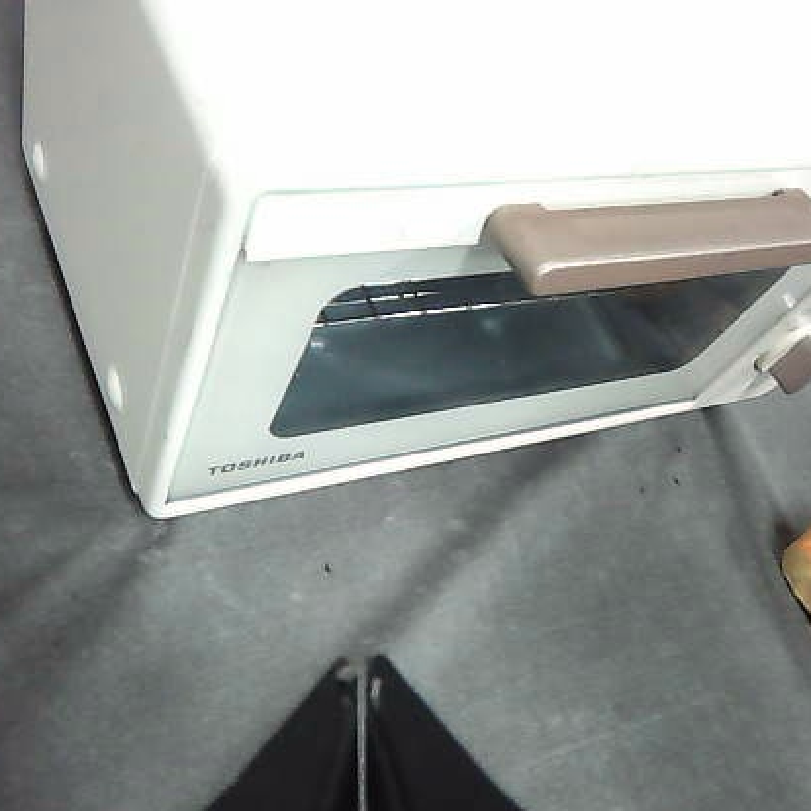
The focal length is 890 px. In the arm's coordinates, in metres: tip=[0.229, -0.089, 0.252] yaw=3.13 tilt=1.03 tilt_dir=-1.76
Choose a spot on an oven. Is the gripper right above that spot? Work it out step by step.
Oven: pixel (369, 118)
Spot straight below the gripper: below the image
Error right in the image: about 0.004 m
Error up in the image: about 0.163 m
Image right, in the arm's axes = (cos(yaw), sin(yaw)) = (cos(3.13), sin(3.13)) = (-1.000, 0.012)
Image up, in the arm's axes = (-sin(yaw), cos(yaw)) = (-0.012, -1.000)
Move = error right * image right + error up * image up = 0.004 * (-1.000, 0.012) + 0.163 * (-0.012, -1.000) = (-0.006, -0.163) m
Goal = tip + move = (0.229, -0.089) + (-0.006, -0.163) = (0.223, -0.252) m
Length of the move = sqrt((-0.006)^2 + (-0.163)^2) = 0.163 m
Lined up (within 0.02 m)? 0.163 >= 0.02, so no
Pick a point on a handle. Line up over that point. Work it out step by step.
Handle: pixel (663, 239)
Spot straight below the gripper: below the image
Error right in the image: about 0.101 m
Error up in the image: about 0.167 m
Image right, in the arm's axes = (cos(yaw), sin(yaw)) = (cos(3.13), sin(3.13)) = (-1.000, 0.012)
Image up, in the arm's axes = (-sin(yaw), cos(yaw)) = (-0.012, -1.000)
Move = error right * image right + error up * image up = 0.101 * (-1.000, 0.012) + 0.167 * (-0.012, -1.000) = (-0.103, -0.166) m
Goal = tip + move = (0.229, -0.089) + (-0.103, -0.166) = (0.126, -0.255) m
Length of the move = sqrt((-0.103)^2 + (-0.166)^2) = 0.195 m
Lined up already (within 0.02 m)? 0.195 >= 0.02, so no
